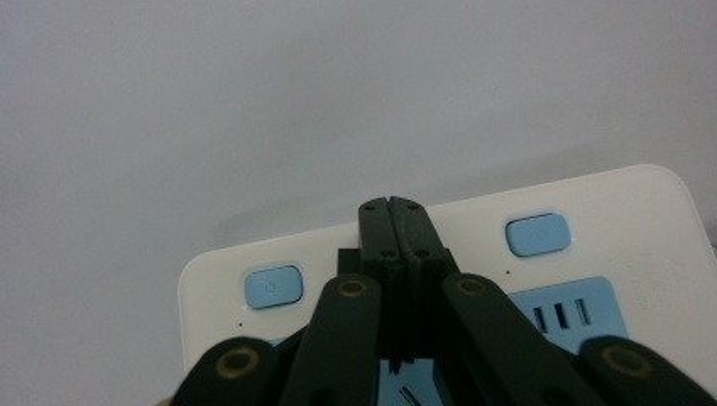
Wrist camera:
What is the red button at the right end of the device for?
The button at the right end is blue, not red, and its purpose isn't clear from here.

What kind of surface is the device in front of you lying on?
A plain, pale grey surface

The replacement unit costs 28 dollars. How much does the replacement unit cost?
28 dollars

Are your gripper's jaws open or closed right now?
My gripper's jaws are closed, with their tips together.

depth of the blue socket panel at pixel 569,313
I'd estimate 11.1 cm.

